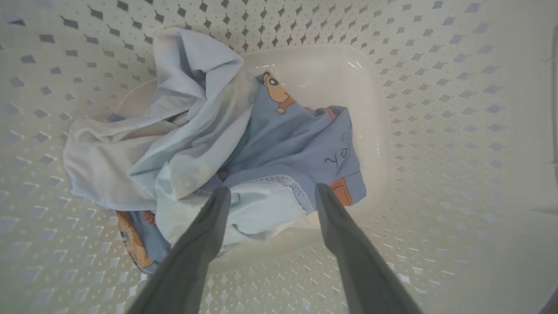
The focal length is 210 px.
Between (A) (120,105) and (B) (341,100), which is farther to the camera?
(B) (341,100)

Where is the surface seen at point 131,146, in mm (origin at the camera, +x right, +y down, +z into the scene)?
(-95, -3, 136)

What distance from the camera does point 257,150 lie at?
15.5 centimetres

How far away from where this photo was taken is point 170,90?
0.468 ft

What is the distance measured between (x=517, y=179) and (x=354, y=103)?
127 millimetres

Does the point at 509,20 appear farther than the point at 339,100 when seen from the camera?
No

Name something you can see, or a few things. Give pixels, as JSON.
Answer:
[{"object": "clothes", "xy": [279, 144]}]

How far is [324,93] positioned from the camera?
0.202 metres

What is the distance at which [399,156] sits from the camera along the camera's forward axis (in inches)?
7.83

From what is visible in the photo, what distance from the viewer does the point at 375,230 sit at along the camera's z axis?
200 millimetres

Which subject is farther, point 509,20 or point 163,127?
point 163,127

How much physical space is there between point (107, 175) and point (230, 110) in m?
0.087

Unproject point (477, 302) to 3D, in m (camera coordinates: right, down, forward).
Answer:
(0.122, 0.093, 0.123)

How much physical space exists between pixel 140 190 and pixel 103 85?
6.9 cm

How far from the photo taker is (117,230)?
146 mm

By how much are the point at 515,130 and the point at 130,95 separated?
24.5cm

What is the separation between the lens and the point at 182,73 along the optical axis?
0.430 ft

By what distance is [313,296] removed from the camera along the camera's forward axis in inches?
6.57
